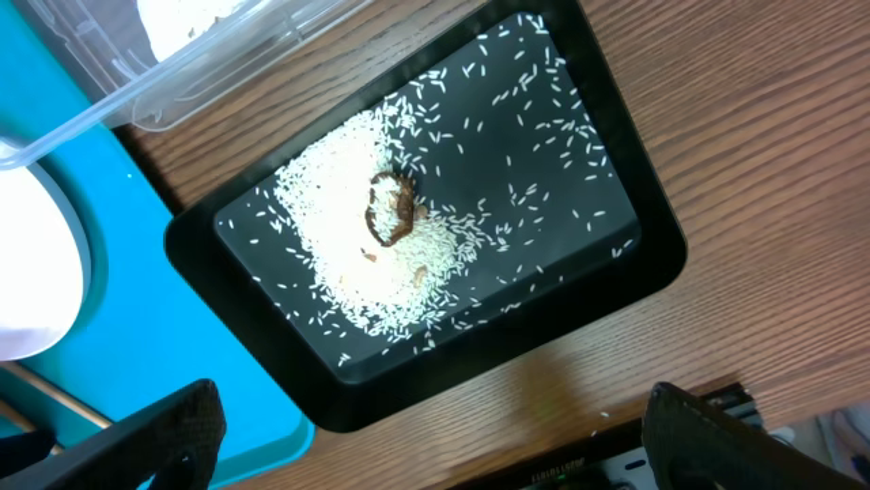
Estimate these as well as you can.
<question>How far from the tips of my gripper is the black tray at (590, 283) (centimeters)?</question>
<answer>22.8</answer>
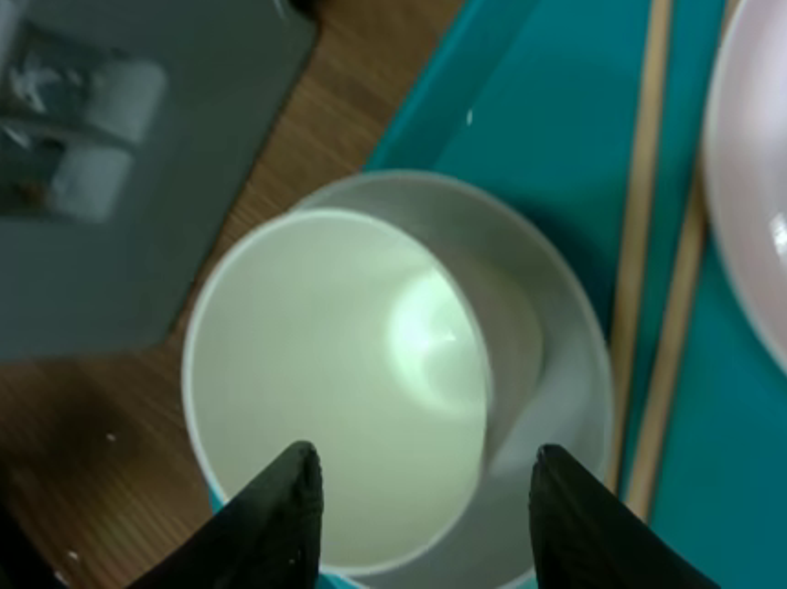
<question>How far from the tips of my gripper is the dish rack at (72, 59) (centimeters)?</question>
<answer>15.7</answer>
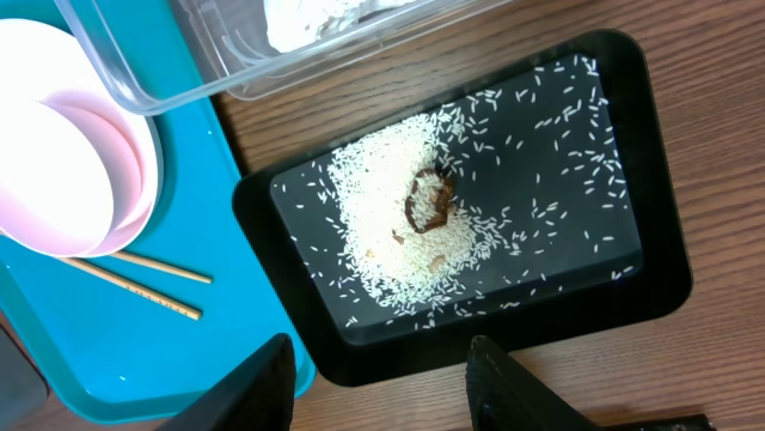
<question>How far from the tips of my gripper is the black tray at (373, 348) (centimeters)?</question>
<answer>25.6</answer>
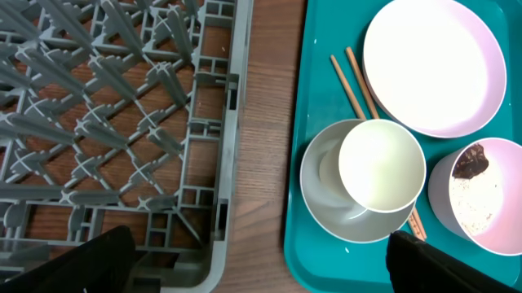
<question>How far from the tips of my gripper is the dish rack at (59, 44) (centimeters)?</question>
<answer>31.5</answer>
